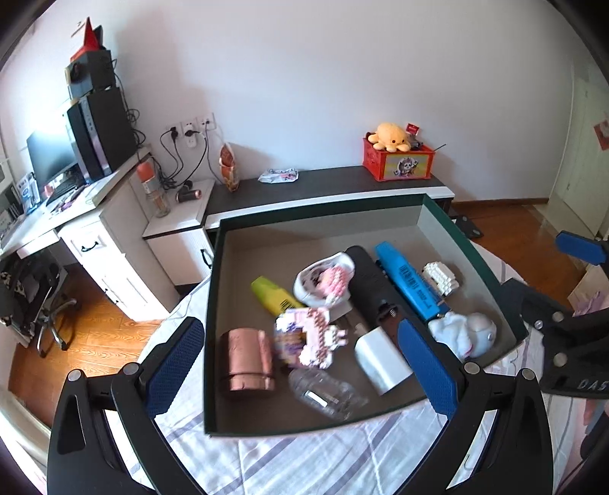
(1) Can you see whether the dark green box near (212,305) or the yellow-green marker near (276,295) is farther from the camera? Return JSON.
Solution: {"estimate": "yellow-green marker"}
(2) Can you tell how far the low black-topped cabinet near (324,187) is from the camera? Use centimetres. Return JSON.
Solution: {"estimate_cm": 104.1}
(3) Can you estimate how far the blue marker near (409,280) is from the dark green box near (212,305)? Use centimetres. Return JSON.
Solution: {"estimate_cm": 19.3}
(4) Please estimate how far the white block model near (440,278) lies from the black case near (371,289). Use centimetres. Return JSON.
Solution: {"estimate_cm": 8.0}
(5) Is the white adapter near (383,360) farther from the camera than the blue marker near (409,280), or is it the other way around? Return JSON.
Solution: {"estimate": "blue marker"}
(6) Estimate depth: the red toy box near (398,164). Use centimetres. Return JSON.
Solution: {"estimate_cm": 100.0}
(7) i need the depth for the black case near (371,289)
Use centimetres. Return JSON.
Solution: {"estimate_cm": 22.3}
